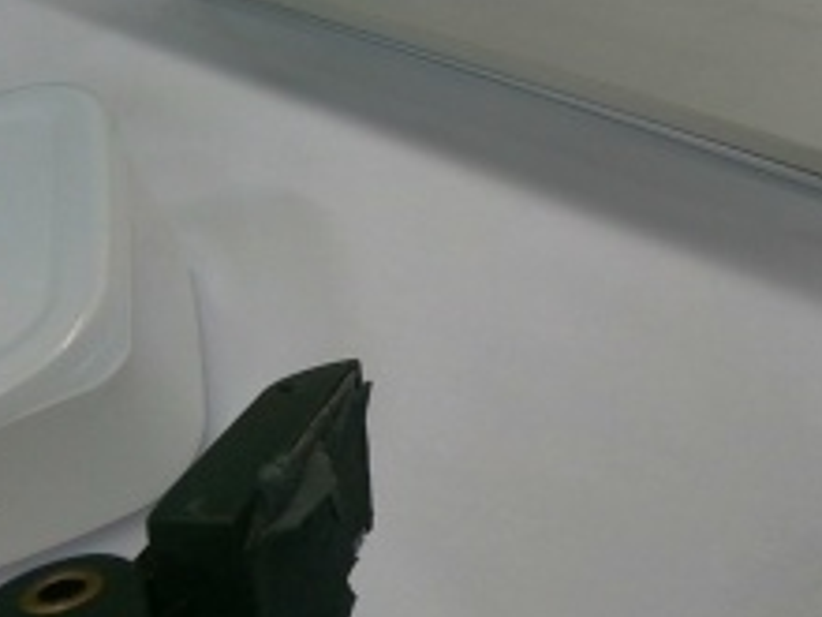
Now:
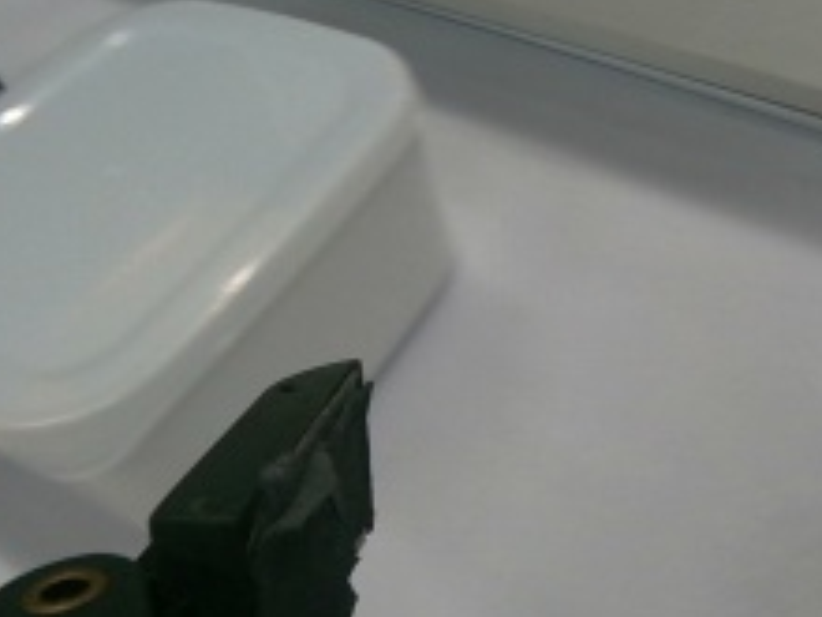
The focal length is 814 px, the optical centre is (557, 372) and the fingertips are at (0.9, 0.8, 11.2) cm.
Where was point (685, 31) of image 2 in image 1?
[676, 86]
